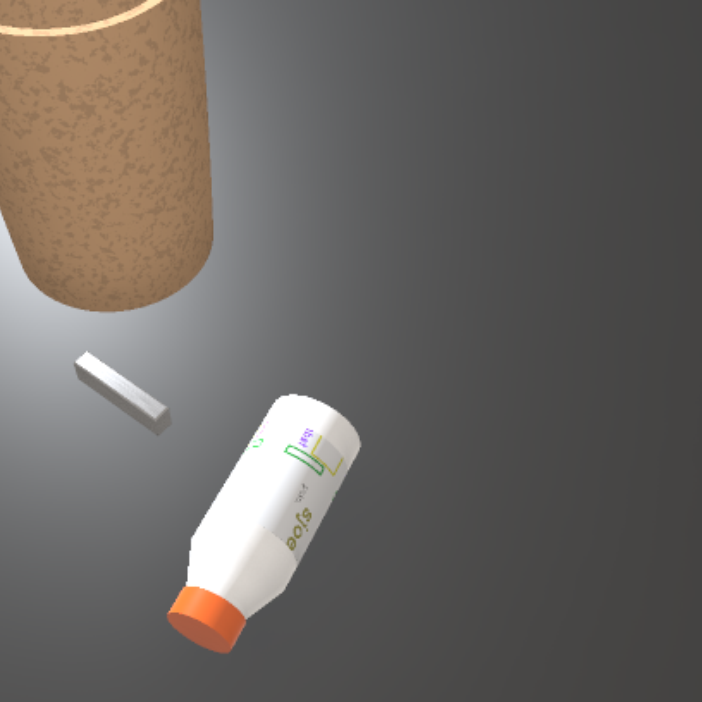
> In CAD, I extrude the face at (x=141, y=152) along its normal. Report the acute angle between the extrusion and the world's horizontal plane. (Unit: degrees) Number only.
1
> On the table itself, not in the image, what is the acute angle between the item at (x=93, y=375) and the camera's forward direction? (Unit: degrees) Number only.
57
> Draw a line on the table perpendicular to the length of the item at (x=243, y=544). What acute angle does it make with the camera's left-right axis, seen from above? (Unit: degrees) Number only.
21
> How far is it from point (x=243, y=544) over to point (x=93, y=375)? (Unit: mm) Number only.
135
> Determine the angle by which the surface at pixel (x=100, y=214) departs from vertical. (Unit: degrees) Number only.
1
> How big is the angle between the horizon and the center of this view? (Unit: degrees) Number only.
53
